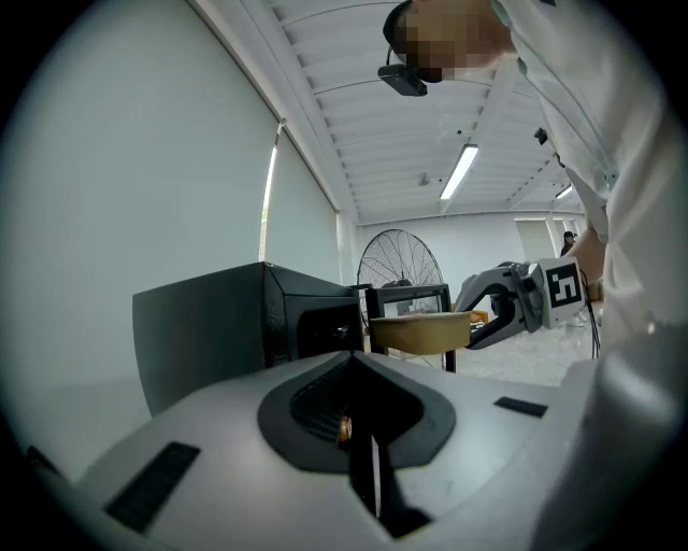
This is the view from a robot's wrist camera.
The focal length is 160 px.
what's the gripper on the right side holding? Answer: a yellowish tan bowl
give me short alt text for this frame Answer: Gripper placing a yellowish bowl near a dark open-doored appliance
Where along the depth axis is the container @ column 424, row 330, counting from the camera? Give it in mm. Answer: 169 mm
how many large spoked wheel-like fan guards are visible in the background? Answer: There is one.
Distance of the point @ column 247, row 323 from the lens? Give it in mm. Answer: 87 mm
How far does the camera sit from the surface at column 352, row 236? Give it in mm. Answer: 2901 mm
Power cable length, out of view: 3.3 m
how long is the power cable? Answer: 3.3 m
